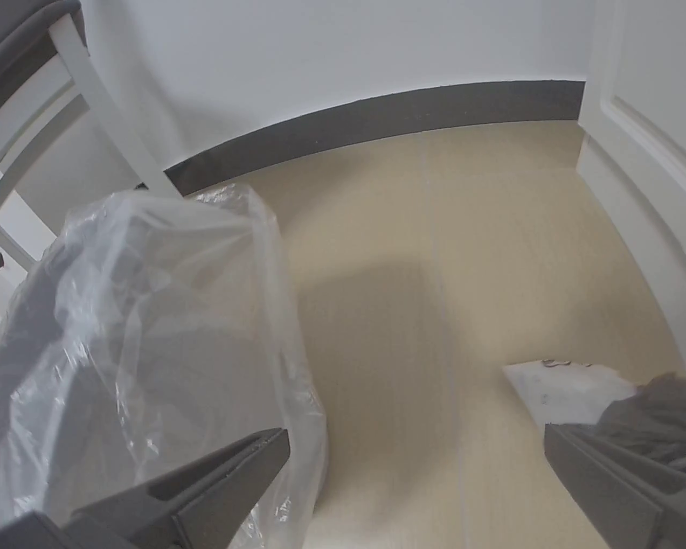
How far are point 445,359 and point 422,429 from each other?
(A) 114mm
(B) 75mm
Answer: B
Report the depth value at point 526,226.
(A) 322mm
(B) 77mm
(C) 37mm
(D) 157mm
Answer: A
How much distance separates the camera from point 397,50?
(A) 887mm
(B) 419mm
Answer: B
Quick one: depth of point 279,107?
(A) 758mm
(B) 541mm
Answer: B
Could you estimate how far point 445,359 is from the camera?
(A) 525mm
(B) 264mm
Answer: B
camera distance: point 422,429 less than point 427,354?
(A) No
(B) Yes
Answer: B
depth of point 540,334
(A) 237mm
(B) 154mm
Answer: A
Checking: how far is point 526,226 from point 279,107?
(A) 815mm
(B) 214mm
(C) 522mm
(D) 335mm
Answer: C
